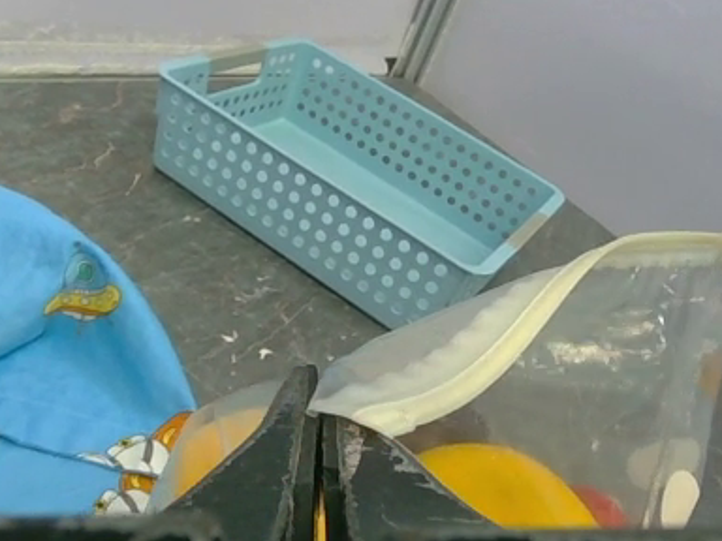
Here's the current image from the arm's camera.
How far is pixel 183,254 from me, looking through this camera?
~52.1 cm
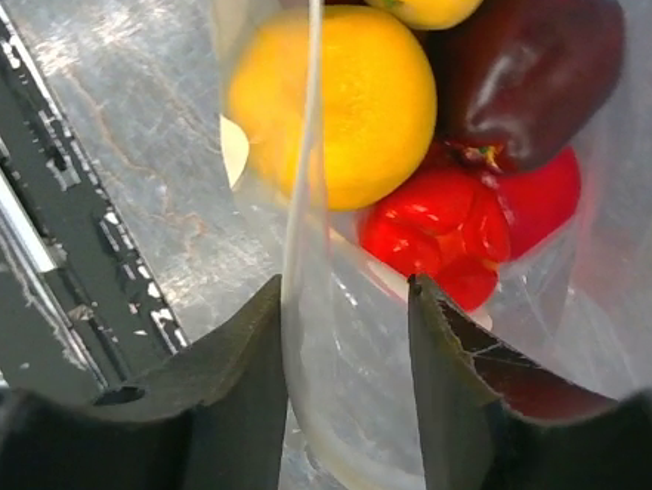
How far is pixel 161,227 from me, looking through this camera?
~34.5 cm
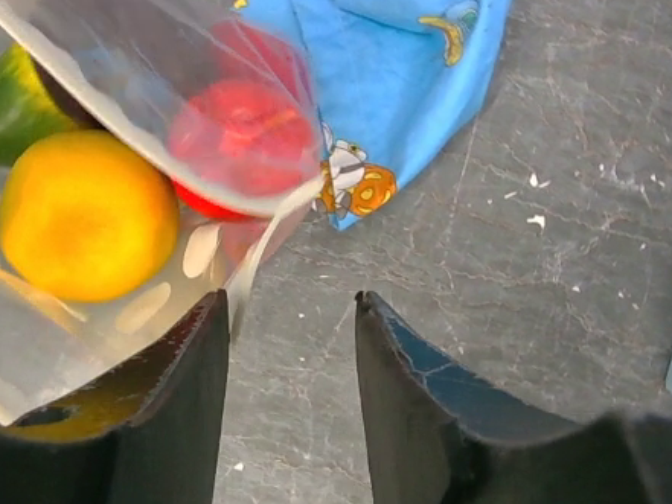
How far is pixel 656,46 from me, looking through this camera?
~37.9 cm
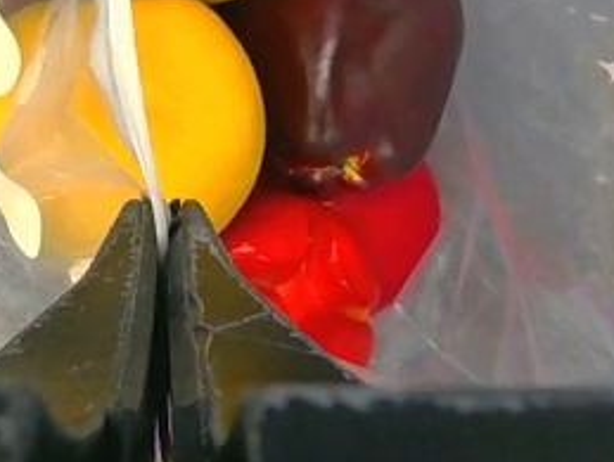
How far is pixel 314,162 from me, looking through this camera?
~25.6 cm
